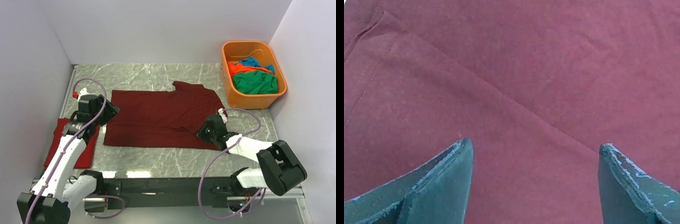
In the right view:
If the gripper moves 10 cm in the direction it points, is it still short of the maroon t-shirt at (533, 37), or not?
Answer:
Yes
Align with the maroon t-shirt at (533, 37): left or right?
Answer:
Left
